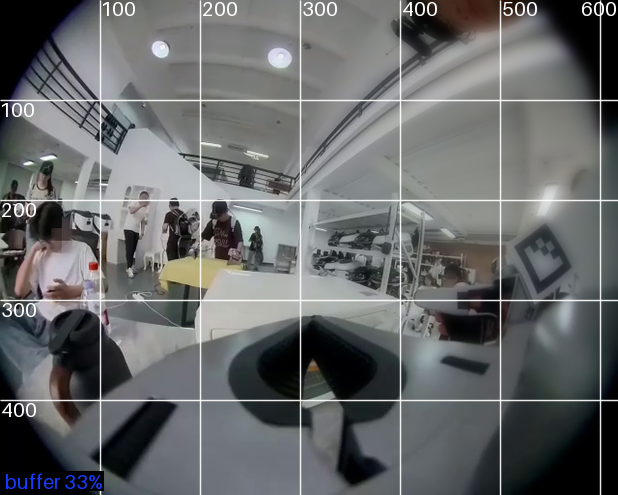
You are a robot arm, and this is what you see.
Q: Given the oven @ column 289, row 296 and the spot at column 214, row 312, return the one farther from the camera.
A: I'd go with the oven @ column 289, row 296.
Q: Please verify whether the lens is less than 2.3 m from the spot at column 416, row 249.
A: Yes
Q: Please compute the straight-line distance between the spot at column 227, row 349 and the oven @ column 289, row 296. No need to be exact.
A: About 0.21 m.
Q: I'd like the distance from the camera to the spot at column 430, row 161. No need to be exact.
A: The camera is 1.75 m from the spot at column 430, row 161.
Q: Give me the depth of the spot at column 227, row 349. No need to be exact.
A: Approximately 0.06 m.
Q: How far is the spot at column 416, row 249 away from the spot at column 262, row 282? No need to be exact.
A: Around 1.88 m, point to point.
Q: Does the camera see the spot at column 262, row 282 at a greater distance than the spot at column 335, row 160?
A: No
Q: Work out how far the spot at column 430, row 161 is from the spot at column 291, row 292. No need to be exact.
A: Around 2.83 m, point to point.
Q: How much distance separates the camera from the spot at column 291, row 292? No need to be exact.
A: It's 0.29 m away.
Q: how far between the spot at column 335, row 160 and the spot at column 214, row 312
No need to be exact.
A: approx 2.63 m
